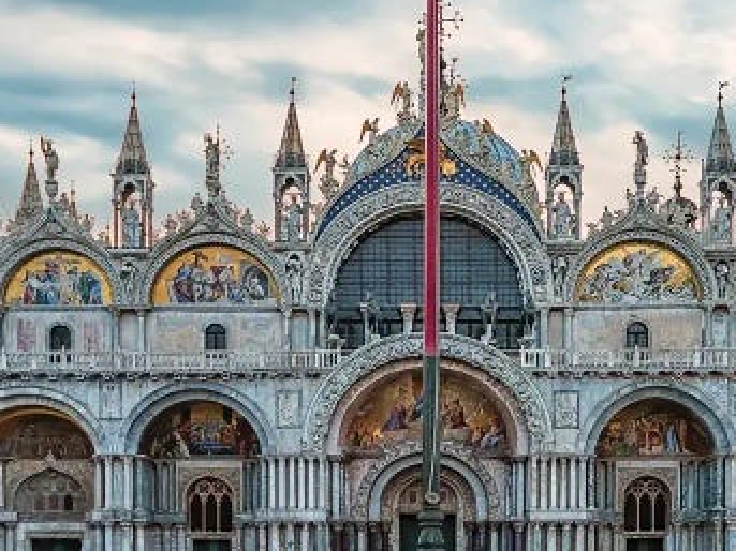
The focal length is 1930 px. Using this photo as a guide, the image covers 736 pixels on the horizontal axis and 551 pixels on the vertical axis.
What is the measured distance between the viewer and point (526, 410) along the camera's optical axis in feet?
206

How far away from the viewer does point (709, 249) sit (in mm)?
66294

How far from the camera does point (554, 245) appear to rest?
6609 cm

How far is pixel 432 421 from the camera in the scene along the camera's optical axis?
46.6 meters

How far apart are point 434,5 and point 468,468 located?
22.1 meters

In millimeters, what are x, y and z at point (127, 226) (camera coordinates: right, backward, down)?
(-8400, -67816, -1731)

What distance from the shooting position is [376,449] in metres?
65.0

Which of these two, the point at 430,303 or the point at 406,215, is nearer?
the point at 430,303

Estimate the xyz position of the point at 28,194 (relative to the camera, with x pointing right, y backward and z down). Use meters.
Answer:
(-11.99, -68.65, -2.89)

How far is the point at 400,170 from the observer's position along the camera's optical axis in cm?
6615

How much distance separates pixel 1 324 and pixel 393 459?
14693mm

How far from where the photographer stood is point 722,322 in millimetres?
66340

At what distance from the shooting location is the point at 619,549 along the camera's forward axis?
215ft

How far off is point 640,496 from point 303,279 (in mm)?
13661

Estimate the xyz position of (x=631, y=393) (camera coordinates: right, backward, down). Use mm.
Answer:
(8650, -63455, 3865)

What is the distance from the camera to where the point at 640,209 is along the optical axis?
66341 mm

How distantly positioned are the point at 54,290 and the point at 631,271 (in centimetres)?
2014

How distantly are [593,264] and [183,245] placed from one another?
1421cm

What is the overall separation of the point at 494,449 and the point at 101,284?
14904mm
